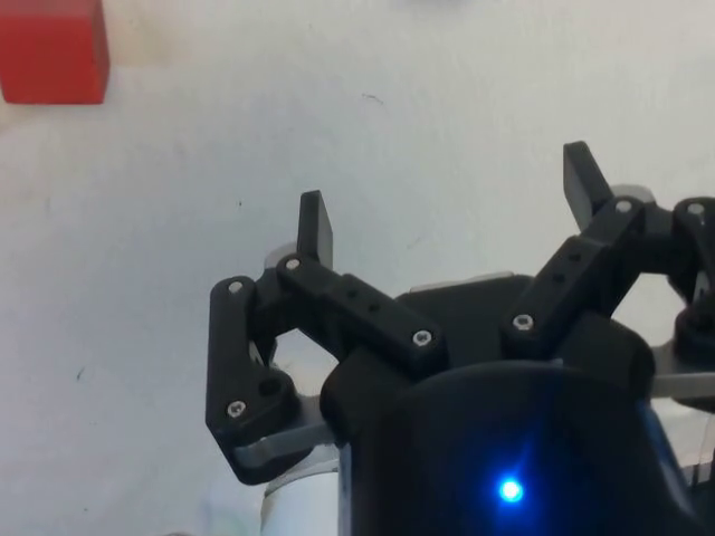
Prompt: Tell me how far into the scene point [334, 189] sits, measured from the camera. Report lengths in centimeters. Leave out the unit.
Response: 49.1

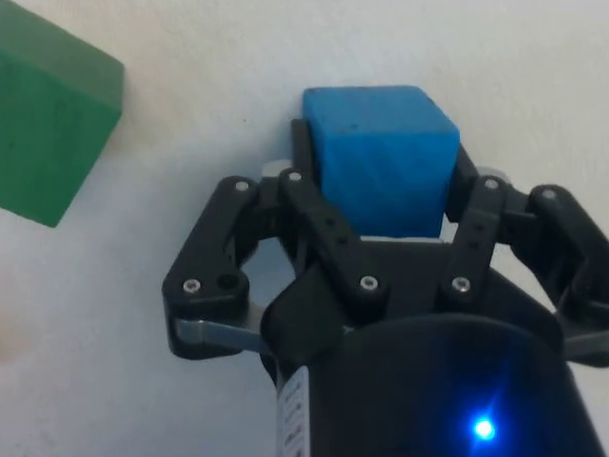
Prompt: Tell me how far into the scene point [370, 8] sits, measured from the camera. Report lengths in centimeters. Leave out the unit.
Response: 24.5

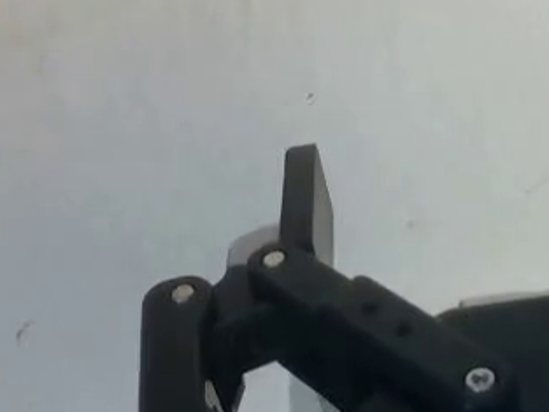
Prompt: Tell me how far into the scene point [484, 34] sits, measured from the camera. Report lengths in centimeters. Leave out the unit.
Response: 51.9

